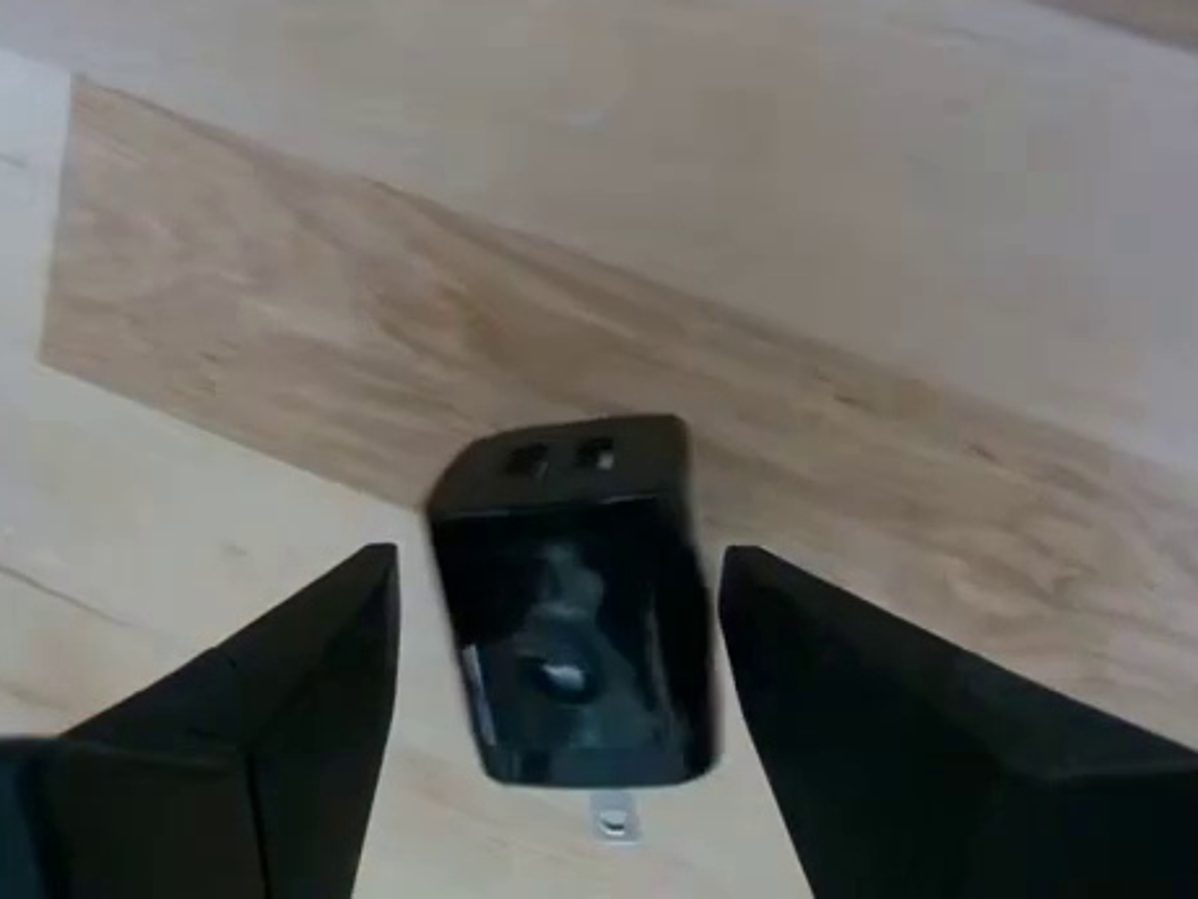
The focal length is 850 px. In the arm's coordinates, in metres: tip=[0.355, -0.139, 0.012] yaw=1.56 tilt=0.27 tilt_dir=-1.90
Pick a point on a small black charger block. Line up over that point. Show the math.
Small black charger block: pixel (570, 611)
Going straight down, the gripper lands at: (570, 588)
Error right in the picture ≈ 0.003 m
Error up in the picture ≈ 0.005 m, ignoring height (the point only appears below the landing spot because of the viewpoint)
Picture right, in the arm's axes = (cos(yaw), sin(yaw)) = (cos(1.56), sin(1.56)) = (0.011, 1.000)
Picture up, in the arm's axes = (-sin(yaw), cos(yaw)) = (-1.000, 0.011)
Move = error right · picture right + error up · picture up = 0.003 · (0.011, 1.000) + 0.005 · (-1.000, 0.011) = (-0.005, 0.003) m
Goal = tip + move = (0.355, -0.139) + (-0.005, 0.003) = (0.350, -0.136) m
Length of the move = √((-0.005)² + 0.003²) = 0.006 m
Lined up before the move (within 0.02 m)? 0.006 < 0.02, so yes
